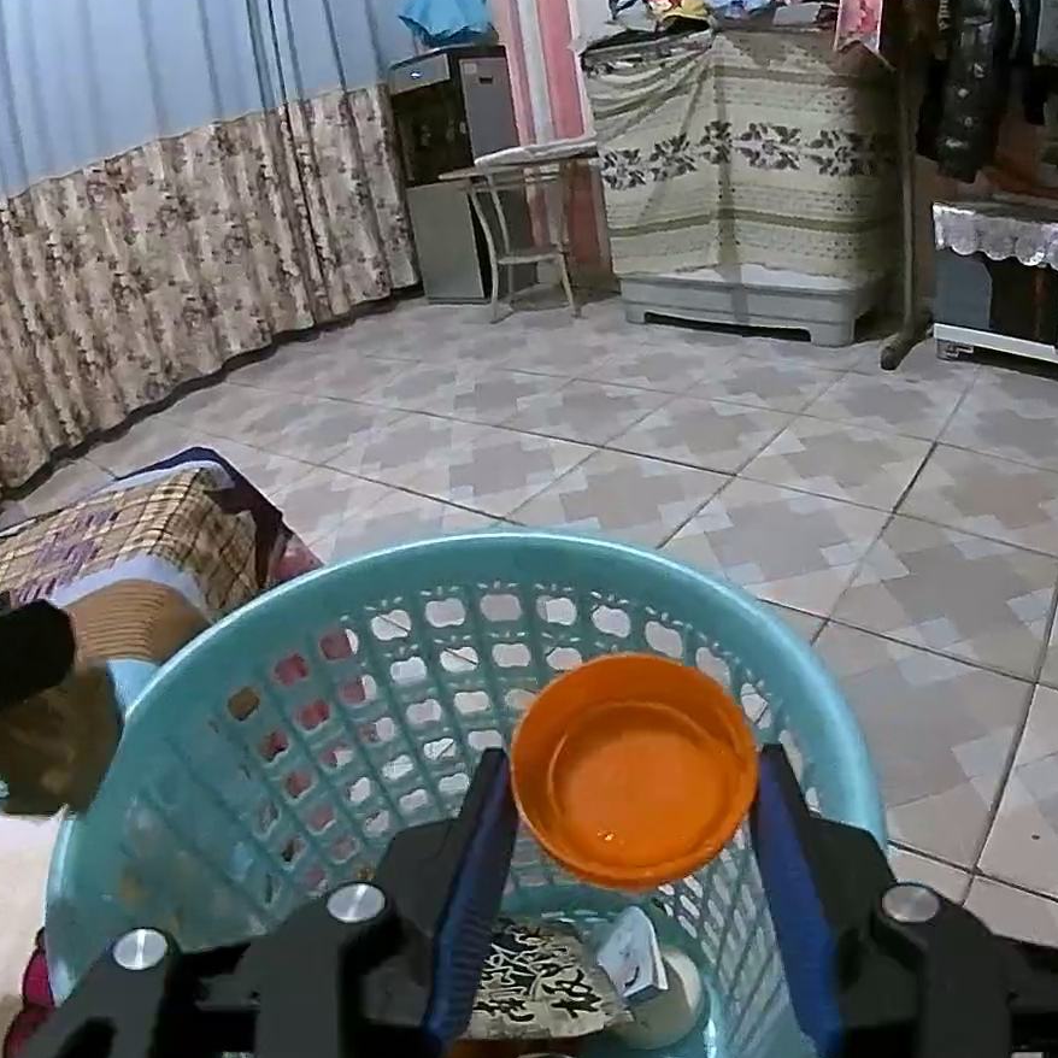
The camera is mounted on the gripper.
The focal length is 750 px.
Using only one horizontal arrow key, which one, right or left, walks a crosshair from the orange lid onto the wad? left
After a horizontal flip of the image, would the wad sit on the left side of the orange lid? no
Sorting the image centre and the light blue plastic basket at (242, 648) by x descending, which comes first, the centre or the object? the centre
